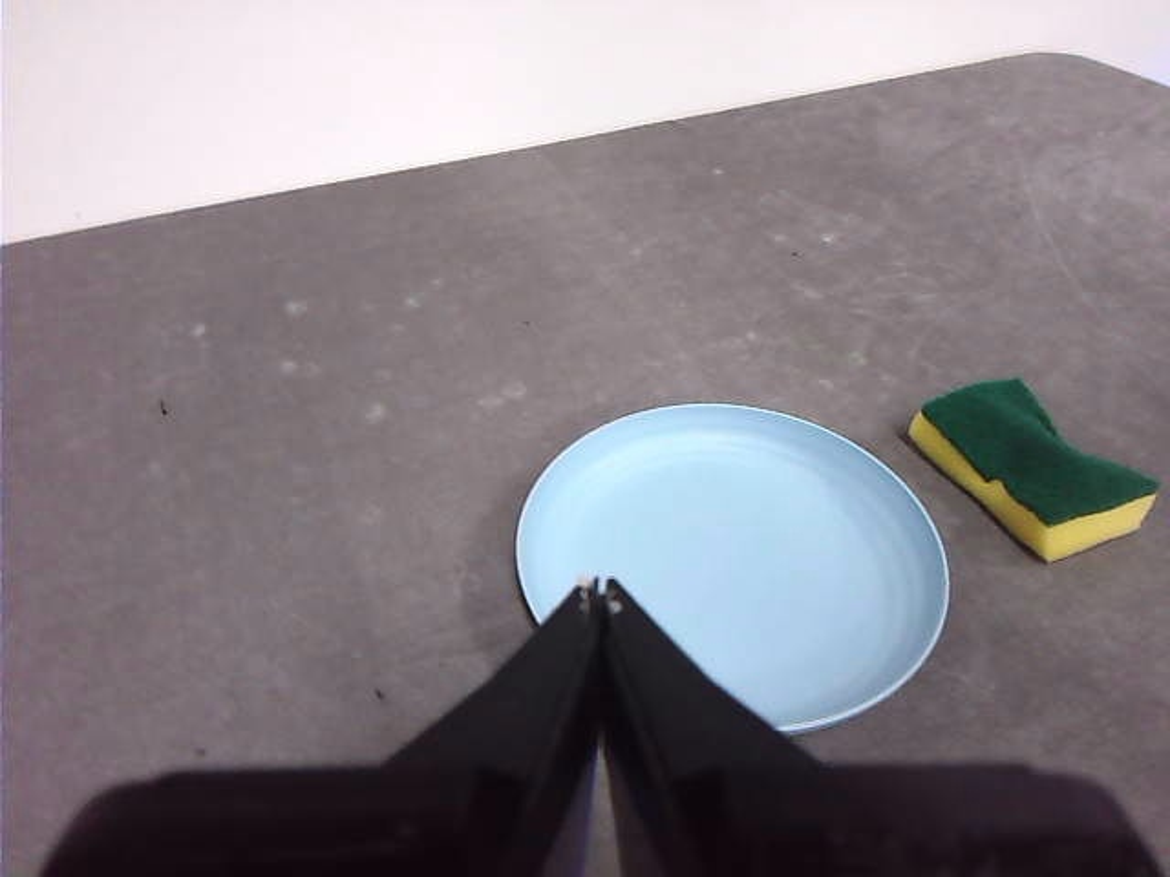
the sponge width, estimated (meters) ... 0.059
lens-to-sponge distance (meters) ... 0.434
